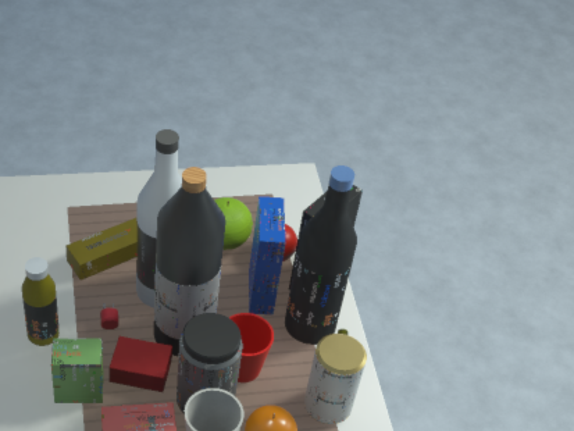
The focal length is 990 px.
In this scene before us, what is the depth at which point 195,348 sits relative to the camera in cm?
122.4

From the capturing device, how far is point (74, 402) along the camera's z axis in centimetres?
131.3

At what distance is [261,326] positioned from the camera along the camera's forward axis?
1363 mm

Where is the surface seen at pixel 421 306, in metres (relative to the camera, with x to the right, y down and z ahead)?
(0.325, 0.221, 2.439)

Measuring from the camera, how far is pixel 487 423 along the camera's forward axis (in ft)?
7.284

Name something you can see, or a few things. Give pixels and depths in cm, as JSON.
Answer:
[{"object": "can", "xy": [334, 378], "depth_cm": 126.7}, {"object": "bottle", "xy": [186, 257], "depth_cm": 124.5}, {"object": "block", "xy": [141, 363], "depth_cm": 133.2}]

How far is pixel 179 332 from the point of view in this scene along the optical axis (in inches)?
53.26

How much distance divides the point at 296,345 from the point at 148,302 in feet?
0.745

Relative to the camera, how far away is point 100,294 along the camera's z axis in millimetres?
1455

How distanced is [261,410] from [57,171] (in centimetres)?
151.8

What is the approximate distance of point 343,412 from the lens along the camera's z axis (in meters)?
1.326

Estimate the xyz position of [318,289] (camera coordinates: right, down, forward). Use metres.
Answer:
(0.043, 0.101, 1.351)

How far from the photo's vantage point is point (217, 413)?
49.37 inches
